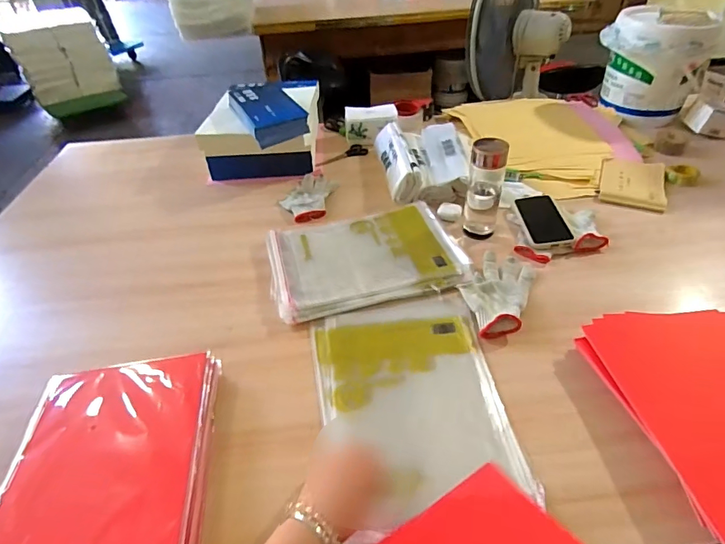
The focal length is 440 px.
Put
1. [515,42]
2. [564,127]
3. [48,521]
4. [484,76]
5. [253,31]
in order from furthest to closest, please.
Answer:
[253,31] > [484,76] > [515,42] > [564,127] > [48,521]

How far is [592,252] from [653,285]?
0.112 meters

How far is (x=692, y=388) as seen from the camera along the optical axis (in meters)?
0.565

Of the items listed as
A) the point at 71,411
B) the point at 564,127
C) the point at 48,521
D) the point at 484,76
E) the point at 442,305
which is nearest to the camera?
the point at 48,521

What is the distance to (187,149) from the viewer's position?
126.3 centimetres

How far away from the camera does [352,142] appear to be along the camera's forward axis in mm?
1193

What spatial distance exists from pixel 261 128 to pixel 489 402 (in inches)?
28.77

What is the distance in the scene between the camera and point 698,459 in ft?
1.703

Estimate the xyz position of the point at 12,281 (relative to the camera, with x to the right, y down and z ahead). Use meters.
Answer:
(-0.630, 0.018, 0.783)

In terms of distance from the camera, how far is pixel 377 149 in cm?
111.9

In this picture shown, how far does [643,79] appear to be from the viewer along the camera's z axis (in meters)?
1.157

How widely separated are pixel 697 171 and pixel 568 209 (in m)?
0.349

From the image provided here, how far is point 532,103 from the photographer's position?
4.176ft

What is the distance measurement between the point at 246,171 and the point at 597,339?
840mm

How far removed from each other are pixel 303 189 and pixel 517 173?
0.497 metres

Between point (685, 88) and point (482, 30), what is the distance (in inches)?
24.58

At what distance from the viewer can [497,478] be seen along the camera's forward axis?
0.501 metres

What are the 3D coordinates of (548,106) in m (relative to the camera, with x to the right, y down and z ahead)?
(0.535, -0.477, 1.254)

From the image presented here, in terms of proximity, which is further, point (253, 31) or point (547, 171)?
point (253, 31)

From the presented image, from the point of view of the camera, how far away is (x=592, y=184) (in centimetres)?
99.2

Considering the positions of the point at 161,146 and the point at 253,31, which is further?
the point at 253,31

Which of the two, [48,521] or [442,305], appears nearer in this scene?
[48,521]

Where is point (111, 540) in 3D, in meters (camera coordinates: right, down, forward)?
(-0.256, 0.274, 0.444)
